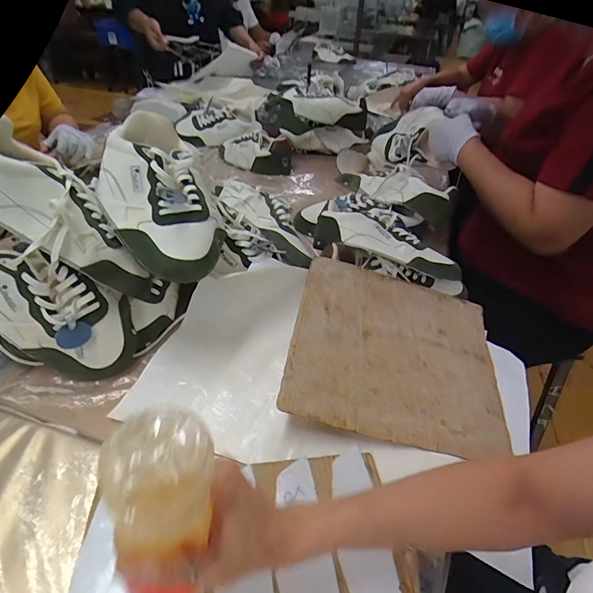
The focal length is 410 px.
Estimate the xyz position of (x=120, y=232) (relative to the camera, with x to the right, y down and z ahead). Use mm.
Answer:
(-212, -77, 492)

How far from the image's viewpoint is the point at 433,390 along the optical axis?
1.714 ft

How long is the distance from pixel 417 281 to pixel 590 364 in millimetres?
1433

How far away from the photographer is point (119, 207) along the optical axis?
1.649 ft

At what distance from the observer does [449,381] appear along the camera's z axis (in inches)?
21.12

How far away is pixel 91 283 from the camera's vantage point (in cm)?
47.9

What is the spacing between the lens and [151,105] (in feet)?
4.30

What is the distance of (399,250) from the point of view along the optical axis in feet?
2.11

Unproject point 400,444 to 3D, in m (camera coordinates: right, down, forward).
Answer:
(0.117, 0.166, 0.459)

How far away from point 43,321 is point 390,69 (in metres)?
2.08

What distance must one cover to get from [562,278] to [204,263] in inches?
26.92

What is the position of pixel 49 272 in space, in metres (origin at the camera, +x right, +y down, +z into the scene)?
(-0.274, -0.027, 0.451)

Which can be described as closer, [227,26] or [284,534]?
[284,534]

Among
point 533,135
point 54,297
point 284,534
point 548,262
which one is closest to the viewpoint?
point 284,534

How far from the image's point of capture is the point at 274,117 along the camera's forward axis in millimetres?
1082

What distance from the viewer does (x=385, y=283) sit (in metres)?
0.63

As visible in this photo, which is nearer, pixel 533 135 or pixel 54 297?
pixel 54 297

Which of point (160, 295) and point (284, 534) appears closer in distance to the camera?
point (284, 534)

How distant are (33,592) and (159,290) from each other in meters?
0.35

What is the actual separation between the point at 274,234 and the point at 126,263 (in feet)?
0.74

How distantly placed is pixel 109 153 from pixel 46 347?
251 mm

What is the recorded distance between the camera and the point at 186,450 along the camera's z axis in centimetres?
22.2

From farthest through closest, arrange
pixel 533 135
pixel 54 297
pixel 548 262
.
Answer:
pixel 548 262 > pixel 533 135 > pixel 54 297
